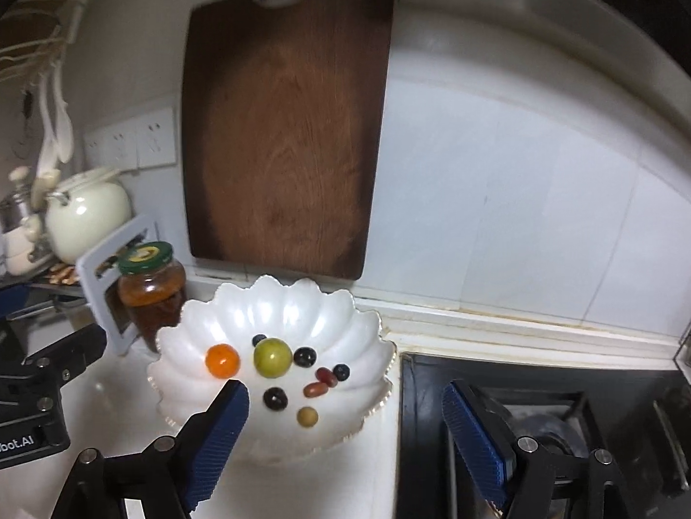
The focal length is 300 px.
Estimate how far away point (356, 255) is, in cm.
37.6
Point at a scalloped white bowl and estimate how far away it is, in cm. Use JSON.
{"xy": [299, 314], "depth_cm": 43.6}
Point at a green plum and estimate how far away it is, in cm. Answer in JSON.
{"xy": [272, 356], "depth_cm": 33.7}
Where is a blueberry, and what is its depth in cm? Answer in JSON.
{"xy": [342, 371], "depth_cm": 35.7}
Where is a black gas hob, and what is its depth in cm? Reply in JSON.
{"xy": [575, 410], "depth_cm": 26.3}
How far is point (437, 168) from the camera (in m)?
0.331
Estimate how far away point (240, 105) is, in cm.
29.1
